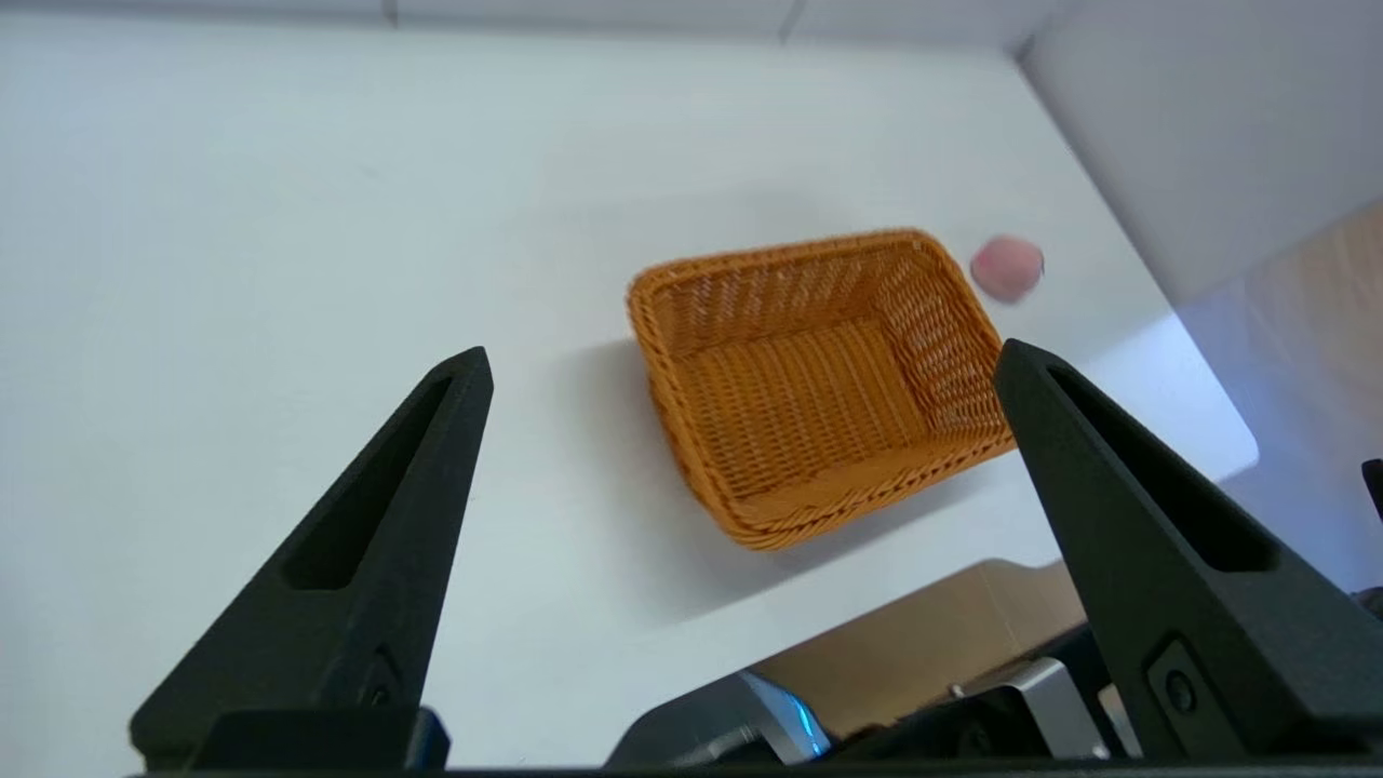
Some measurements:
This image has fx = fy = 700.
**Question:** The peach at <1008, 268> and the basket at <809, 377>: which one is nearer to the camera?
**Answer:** the basket

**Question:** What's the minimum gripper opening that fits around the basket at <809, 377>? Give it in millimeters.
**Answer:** 197 mm

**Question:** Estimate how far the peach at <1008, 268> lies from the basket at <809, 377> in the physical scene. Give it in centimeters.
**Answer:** 27.9 cm

